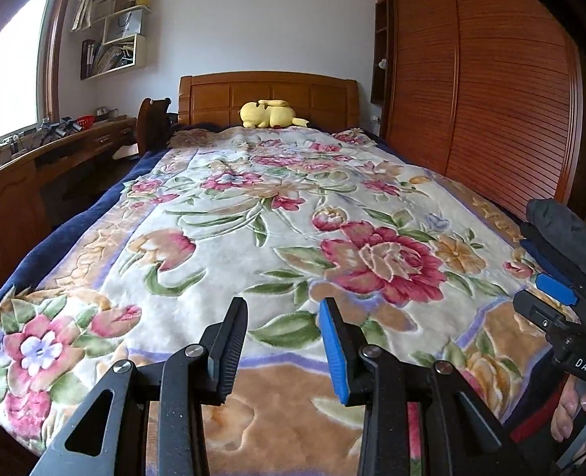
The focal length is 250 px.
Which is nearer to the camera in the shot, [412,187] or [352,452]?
[352,452]

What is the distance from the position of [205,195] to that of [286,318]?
487 mm

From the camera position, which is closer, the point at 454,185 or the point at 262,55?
the point at 454,185

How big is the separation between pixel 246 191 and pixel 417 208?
516 millimetres

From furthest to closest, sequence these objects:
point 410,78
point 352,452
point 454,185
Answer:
point 410,78
point 454,185
point 352,452

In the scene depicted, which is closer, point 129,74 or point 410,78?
point 410,78

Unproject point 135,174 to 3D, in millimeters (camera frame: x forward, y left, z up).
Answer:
(868, 657, 272)

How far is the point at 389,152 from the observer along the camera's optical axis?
1.356 metres

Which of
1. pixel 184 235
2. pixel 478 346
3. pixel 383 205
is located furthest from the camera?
pixel 383 205

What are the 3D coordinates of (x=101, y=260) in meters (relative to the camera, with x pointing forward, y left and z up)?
(0.390, 0.385, -0.042)

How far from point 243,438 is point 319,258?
0.326m

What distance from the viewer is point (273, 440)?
0.554 ft

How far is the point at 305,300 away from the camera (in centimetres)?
35.1

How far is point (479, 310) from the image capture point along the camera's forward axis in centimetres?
31.9

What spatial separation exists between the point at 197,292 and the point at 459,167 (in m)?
1.207

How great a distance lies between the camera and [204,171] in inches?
34.99

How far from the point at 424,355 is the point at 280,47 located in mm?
2110

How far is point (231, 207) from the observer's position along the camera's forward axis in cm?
61.4

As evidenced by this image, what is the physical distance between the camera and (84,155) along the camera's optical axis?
1.011 meters

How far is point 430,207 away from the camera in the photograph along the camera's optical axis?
2.251ft

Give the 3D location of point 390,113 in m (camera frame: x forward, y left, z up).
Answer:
(1.516, -0.702, 0.893)

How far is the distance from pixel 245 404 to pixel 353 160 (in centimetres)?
107.9

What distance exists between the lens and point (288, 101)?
5.628ft
